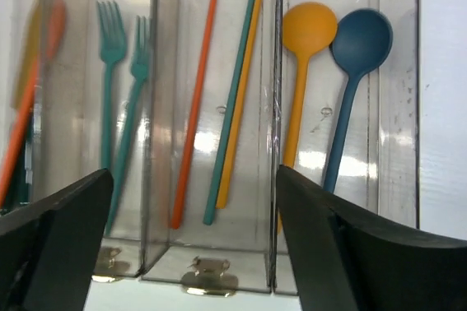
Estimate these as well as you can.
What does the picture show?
A gripper's dark fingers are over clear compartments holding teal forks, thin colored sticks, and orange and blue spoons.
distance left right from fingers to the yellow spoon at (303, 56), in millimeters? Number only. Positive means right.
78
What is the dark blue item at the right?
A spoon
After a 200 mm push forward along its pointing axis, is the end effector still shy of the yellow spoon at (303, 56)? Reply YES or NO.
NO
Is the blue spoon at (356, 63) positioned less than 400 mm from the arm's fingertips? Reply YES or NO.
YES
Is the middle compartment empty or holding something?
Holding something
